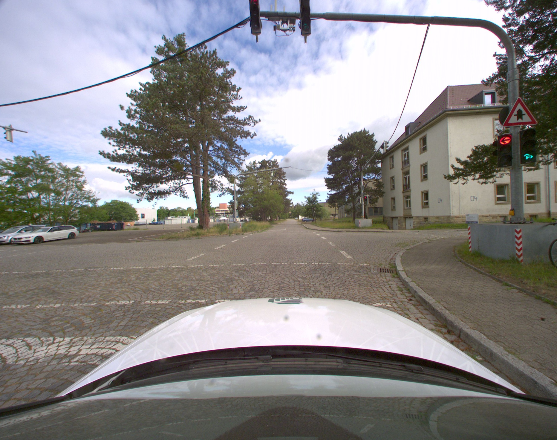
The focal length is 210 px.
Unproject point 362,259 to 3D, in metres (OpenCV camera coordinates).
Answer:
(2.81, 1.40, 7.31)

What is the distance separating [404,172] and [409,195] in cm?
359

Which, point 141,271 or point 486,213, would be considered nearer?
point 141,271

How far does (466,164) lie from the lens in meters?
11.2

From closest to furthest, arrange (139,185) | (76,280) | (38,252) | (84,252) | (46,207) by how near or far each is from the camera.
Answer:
(76,280) → (84,252) → (38,252) → (139,185) → (46,207)

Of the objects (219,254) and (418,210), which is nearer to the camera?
(219,254)

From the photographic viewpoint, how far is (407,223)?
3181 centimetres

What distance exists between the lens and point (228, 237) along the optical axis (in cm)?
1777

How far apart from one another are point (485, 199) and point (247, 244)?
2579cm

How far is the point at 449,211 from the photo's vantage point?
74.1ft

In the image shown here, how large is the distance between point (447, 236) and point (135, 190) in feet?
91.9

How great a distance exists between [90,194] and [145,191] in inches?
693

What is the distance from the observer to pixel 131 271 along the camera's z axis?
6610 mm

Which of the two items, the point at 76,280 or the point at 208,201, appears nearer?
the point at 76,280

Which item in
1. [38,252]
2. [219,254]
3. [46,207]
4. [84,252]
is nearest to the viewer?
[219,254]

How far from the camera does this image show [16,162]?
83.9 ft

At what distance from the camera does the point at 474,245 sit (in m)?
6.21

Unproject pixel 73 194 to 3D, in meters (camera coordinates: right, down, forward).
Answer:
(-32.05, -3.64, 31.95)

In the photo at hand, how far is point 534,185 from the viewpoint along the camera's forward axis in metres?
22.2

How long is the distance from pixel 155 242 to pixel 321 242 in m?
11.8

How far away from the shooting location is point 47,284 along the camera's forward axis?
5.50 metres

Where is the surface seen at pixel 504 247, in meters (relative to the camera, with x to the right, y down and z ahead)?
(5.71, 0.73, 5.34)

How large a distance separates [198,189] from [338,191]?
27012mm
